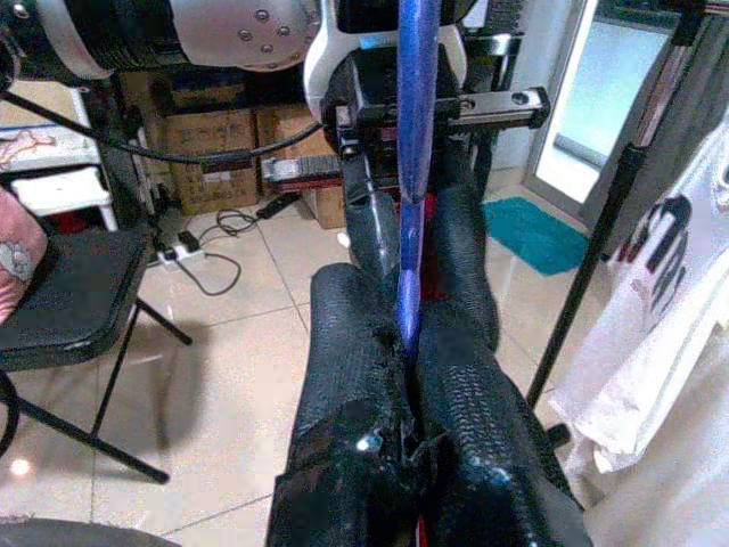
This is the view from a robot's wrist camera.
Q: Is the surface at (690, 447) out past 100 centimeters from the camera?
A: No
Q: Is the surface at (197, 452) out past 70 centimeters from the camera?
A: Yes
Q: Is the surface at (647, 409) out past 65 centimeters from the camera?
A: No
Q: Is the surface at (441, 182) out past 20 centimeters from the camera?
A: No
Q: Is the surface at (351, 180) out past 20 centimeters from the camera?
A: No
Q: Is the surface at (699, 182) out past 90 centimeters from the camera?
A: No
